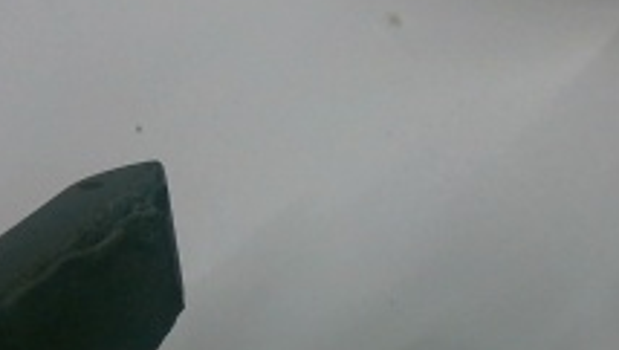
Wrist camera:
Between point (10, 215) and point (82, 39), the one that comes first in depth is point (10, 215).
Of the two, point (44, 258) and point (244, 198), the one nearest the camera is point (44, 258).
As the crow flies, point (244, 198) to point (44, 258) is 3.6 inches.
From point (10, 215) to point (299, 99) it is 3.2 inches.
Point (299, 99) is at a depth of 7.1 inches.
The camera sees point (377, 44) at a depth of 7.4 inches.
